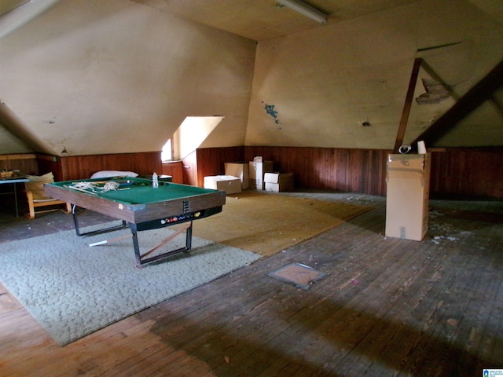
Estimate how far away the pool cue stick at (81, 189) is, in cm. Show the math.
Edges: (63, 185), (95, 193)
Actual size ≈ 36.1 cm
Size in the image = √((95 − 63)² + (193 − 185)²) = 33 px
Focal length ≈ 350 px
Depth = focal length × actual size ÷ size in the image = 350 × 36.1 ÷ 33 = 382.9 cm
